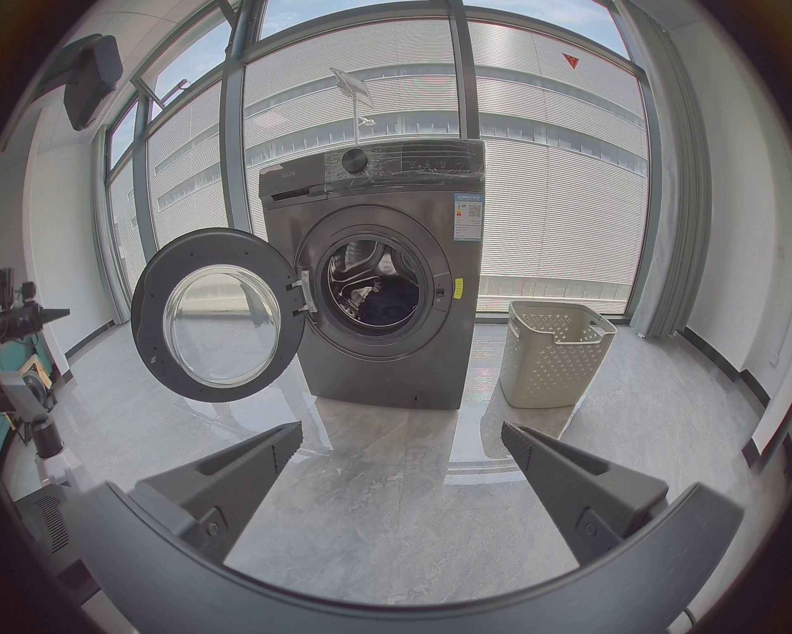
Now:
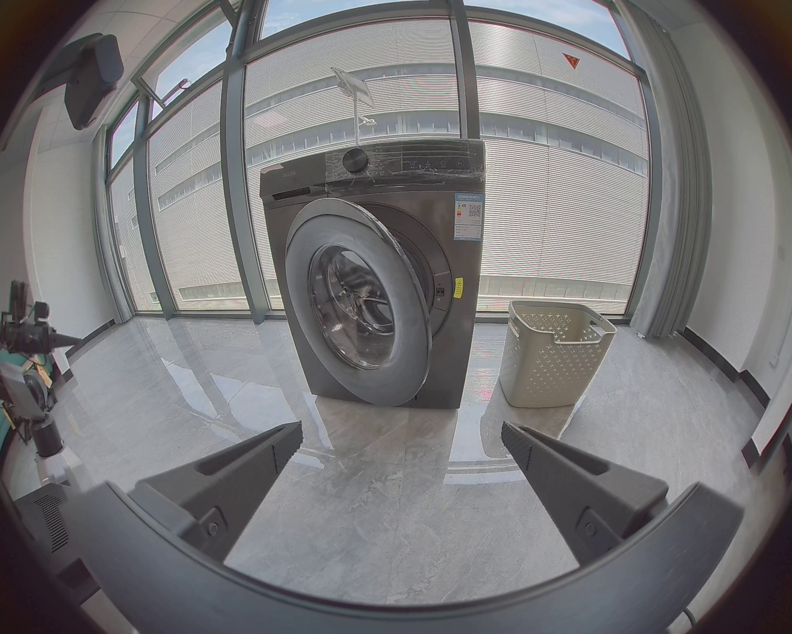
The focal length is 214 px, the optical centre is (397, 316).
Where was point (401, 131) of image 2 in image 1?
[400, 132]
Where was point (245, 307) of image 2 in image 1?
[245, 308]
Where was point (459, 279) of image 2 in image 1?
[459, 279]
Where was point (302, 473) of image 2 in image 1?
[302, 474]
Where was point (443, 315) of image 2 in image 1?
[443, 316]
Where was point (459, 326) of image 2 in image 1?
[459, 326]
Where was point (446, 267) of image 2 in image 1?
[446, 267]
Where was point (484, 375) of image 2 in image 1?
[485, 375]
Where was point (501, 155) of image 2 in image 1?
[499, 156]
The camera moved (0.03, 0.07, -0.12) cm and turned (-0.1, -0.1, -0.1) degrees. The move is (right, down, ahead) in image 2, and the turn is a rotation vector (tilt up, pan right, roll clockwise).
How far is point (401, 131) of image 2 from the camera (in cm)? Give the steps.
Match in image 1: (400, 132)
Lens distortion: too large to triangulate
Estimated depth ≈ 96.5 cm
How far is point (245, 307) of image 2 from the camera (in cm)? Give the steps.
Match in image 1: (245, 308)
Lens distortion: too large to triangulate
Estimated depth ≈ 160.4 cm
